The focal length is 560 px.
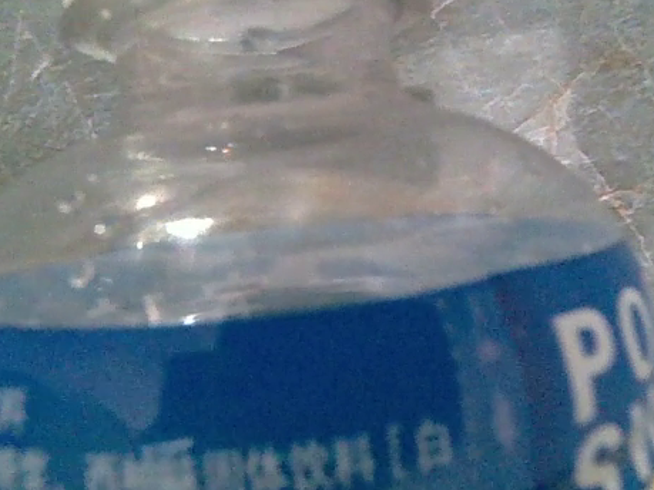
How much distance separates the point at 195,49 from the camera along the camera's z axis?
0.253 ft

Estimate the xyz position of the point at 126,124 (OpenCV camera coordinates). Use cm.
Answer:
(-3.0, -1.8, 8.4)

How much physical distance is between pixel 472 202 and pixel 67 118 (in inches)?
2.44

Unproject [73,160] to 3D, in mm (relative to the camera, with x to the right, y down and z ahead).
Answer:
(-39, -13, 85)

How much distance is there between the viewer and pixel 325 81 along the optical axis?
0.256 feet

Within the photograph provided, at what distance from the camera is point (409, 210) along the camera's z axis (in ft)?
0.240

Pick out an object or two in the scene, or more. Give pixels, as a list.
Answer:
- bottle [288,393]

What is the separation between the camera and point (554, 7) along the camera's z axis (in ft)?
0.268

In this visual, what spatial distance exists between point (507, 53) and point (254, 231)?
0.152 feet

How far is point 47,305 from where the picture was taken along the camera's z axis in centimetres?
7.0

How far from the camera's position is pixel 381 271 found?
0.070 m

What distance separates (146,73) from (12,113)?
24 millimetres

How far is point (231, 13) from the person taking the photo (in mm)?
76

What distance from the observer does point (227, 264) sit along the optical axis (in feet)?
0.226

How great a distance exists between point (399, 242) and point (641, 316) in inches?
1.76
